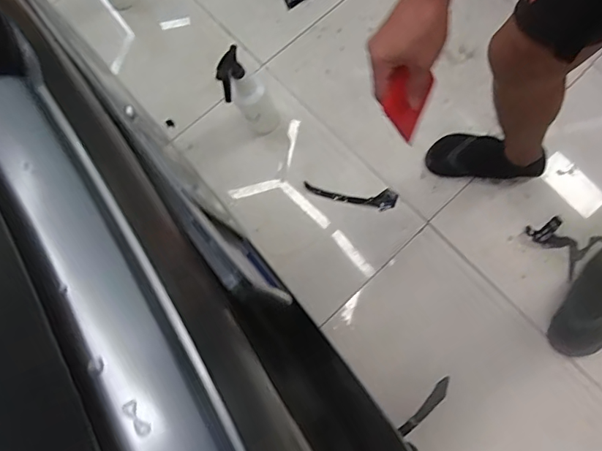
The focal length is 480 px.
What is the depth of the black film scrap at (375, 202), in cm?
114.7
